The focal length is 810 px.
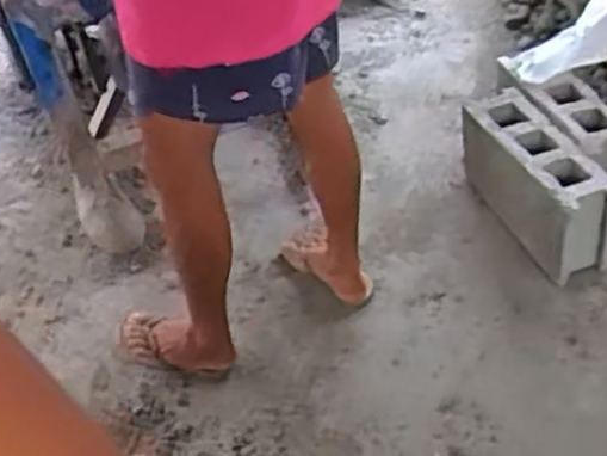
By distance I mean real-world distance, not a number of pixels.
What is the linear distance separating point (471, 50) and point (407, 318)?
3.435 feet

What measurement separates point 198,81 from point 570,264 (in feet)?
2.722

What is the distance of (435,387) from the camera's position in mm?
1440

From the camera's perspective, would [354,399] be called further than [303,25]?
Yes

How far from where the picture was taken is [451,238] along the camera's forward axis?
172.6 cm

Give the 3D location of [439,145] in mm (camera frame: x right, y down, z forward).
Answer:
(335, -204, 1990)

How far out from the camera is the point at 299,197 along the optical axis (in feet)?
6.014

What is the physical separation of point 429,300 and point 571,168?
372mm

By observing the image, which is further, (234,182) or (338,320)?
(234,182)

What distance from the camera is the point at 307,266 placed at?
1.653 m

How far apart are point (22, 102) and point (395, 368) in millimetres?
1330

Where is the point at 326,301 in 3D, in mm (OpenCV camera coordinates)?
(45, 144, 1598)

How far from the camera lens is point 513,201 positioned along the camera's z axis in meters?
1.651

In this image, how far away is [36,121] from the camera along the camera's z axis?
7.165ft

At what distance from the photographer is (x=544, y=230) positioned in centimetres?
153.8

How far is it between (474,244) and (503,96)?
12.67 inches

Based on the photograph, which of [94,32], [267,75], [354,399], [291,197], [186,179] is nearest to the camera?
[267,75]

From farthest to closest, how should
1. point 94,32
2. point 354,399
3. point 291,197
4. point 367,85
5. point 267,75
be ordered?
point 367,85 > point 291,197 > point 94,32 > point 354,399 > point 267,75

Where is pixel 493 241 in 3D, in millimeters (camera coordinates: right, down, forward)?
(396, 29, 1685)

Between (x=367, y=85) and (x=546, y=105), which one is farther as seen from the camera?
(x=367, y=85)

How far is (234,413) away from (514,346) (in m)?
0.529

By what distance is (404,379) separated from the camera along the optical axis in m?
1.463

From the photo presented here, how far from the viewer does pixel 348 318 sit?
1.574 m
